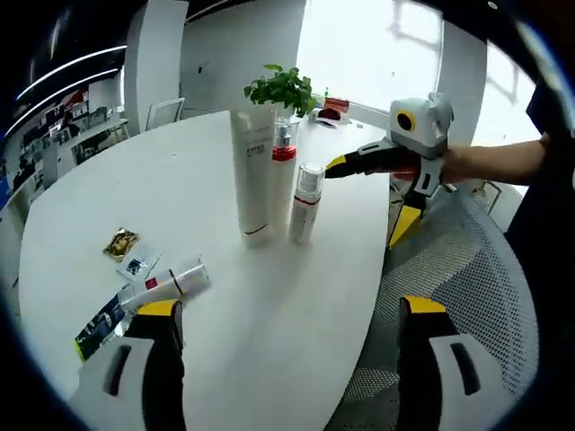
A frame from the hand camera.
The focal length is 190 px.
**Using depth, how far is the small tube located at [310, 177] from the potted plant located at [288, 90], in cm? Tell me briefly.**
Estimated: 81.8 centimetres.

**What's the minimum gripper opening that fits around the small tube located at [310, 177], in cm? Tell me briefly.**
I'd put it at 3.2 centimetres.

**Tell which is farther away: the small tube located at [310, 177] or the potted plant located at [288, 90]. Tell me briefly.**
The potted plant.

